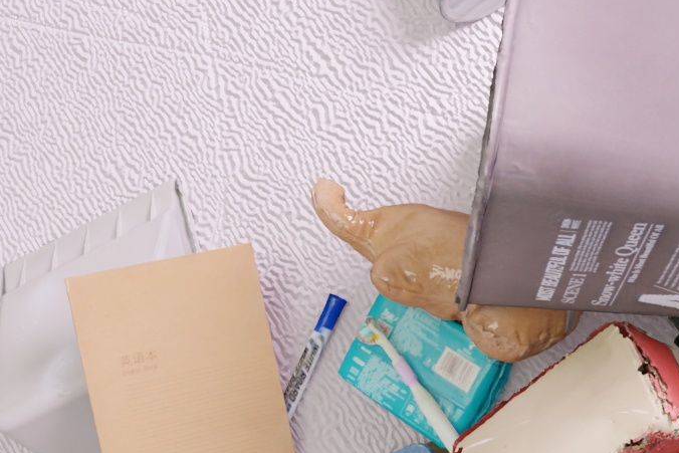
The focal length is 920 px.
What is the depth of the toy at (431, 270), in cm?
70.8
